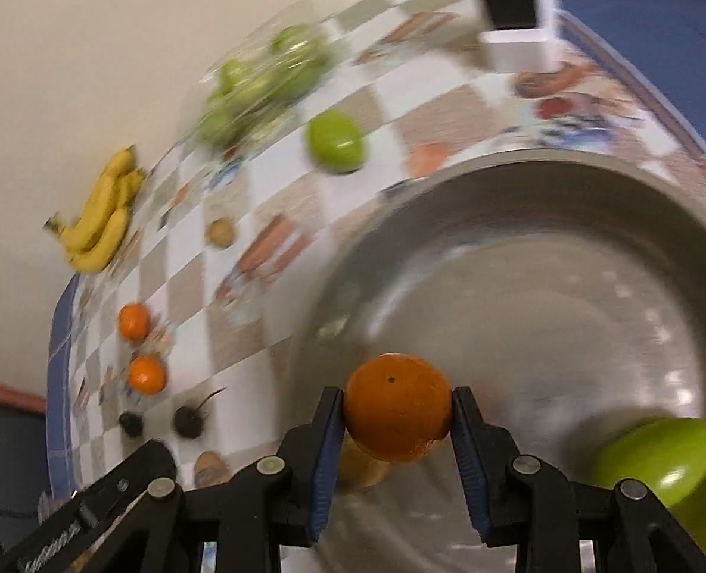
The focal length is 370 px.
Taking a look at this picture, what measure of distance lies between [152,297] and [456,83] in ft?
1.174

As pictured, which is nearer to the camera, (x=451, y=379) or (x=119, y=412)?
(x=451, y=379)

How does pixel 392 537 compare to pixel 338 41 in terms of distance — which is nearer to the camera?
pixel 392 537

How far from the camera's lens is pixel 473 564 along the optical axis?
13.1cm

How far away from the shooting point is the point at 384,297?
19.6 cm

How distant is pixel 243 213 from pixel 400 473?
24.2cm

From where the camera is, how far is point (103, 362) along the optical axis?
16.05 inches

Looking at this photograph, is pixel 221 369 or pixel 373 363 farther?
pixel 221 369

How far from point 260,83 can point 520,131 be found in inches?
9.12

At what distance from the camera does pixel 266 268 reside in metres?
0.267

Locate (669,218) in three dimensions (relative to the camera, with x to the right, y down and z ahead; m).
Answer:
(0.134, -0.032, 0.112)

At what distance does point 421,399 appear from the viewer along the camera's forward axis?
0.105 meters

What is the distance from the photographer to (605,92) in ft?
0.544

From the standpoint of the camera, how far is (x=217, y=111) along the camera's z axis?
1.054 feet

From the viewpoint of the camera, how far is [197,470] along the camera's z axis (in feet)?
0.820

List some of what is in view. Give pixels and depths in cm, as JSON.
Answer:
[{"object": "white stand", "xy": [522, 50], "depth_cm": 18.6}, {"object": "small brown fruit", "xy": [363, 469], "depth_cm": 15.9}, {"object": "green mango", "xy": [658, 457], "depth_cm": 8.5}, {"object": "silver bowl", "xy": [574, 276], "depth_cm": 15.0}]

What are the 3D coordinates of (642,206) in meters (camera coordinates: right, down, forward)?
(0.126, -0.038, 0.122)

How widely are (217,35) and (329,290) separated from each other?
1.337 ft
